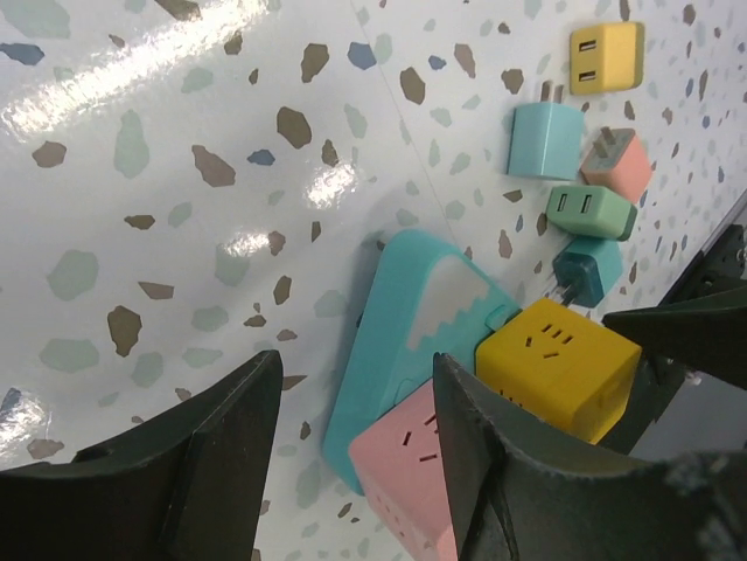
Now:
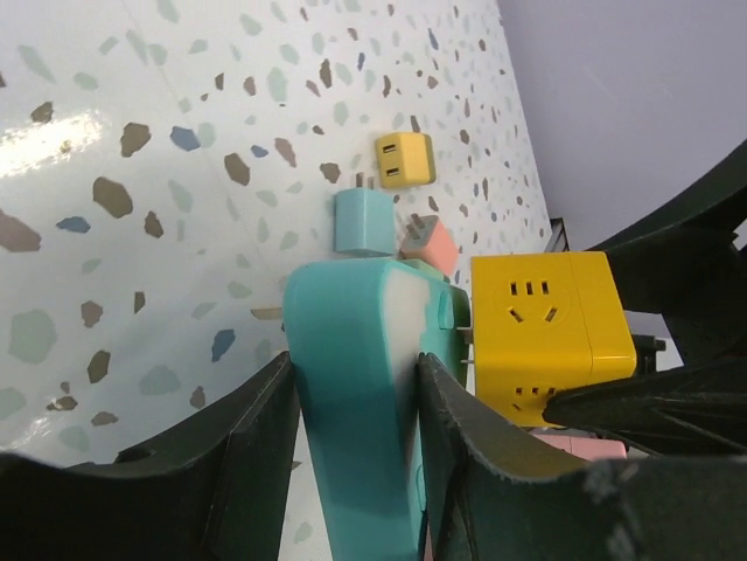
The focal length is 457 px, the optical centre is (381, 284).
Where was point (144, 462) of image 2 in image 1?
on the gripper
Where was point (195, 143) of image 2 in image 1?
[372, 59]
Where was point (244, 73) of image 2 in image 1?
out of view
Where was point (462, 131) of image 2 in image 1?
[687, 7]
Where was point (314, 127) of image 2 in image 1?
[500, 26]
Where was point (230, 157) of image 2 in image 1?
[406, 72]
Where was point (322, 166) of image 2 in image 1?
[504, 74]
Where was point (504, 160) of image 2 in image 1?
[739, 42]
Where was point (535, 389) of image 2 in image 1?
moved
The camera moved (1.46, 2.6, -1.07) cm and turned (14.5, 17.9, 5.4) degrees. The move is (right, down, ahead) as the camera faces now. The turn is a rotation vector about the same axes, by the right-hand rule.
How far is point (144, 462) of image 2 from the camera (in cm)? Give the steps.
Match in image 1: it moves with the camera, so can't triangulate
Depth by eye: about 6.4 cm
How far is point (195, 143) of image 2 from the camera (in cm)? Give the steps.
Match in image 1: (372, 59)
Lens distortion: small
Without the rotation = (372, 59) rotated by (-14.5, -17.9, -5.4) degrees = (214, 189)
Shift in y = 189 - 143 = 46 px
Pixels from centre = 189 - 284 = -95 px
Depth = (focal length * move down - pixels from centre * move ahead) / shift = (457 * 2.6 - (-95) * (-1.07)) / 46 = (1188.2 - 101.65) / 46 = 1086.55 / 46 = 23.6 cm
